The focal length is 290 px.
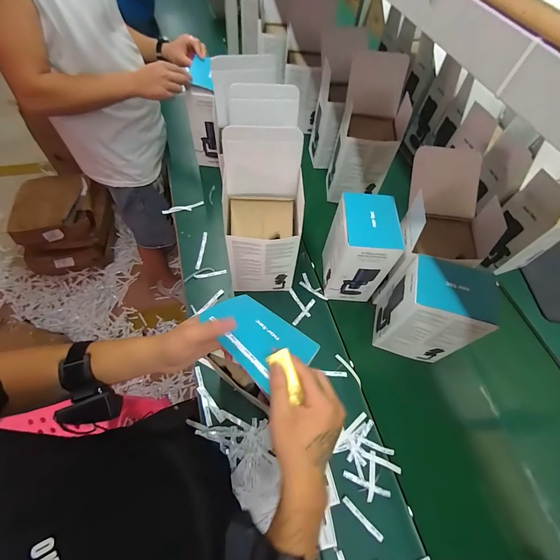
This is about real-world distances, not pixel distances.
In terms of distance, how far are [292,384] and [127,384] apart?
1.233 metres

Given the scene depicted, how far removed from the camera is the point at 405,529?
0.532 metres

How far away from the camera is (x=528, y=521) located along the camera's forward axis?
1.378 metres

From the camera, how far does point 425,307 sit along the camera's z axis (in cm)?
52.8

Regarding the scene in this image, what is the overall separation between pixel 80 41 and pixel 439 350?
41.03 inches

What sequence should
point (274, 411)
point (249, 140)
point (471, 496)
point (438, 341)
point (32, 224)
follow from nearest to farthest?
point (274, 411) → point (249, 140) → point (438, 341) → point (471, 496) → point (32, 224)

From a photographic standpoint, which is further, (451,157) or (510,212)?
(510,212)

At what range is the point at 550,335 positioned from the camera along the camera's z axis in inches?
41.06

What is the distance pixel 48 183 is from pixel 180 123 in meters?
0.892

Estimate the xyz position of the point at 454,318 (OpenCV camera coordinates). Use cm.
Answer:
(30.9, 6.8, 51.9)

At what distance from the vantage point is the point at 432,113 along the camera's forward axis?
982 millimetres

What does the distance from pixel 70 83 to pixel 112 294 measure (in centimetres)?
109.4

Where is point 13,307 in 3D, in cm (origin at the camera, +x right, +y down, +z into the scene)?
(-131.7, 13.6, 145.3)

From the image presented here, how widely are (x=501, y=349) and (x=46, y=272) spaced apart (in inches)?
88.38

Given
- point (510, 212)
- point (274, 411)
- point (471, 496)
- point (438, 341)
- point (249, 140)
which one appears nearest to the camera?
point (274, 411)

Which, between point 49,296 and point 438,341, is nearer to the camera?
point 438,341

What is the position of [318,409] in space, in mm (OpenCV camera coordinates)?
(40, 137, 310)

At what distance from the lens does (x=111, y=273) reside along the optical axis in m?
1.605

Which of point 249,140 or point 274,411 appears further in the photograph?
point 249,140

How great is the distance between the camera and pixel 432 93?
3.127 feet

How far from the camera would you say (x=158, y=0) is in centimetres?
155.1

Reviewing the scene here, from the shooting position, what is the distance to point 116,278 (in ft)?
5.223

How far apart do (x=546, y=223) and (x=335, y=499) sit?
0.731m
